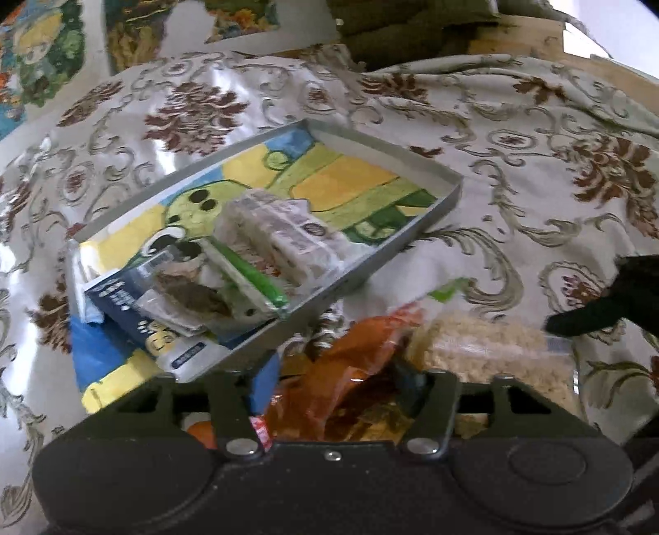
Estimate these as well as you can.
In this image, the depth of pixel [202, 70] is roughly seventeen inches.
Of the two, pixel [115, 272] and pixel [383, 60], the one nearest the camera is pixel [115, 272].
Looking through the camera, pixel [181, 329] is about eight inches away.
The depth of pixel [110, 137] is thirteen inches.
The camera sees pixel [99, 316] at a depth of eight inches.
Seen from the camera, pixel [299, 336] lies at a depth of eight inches.
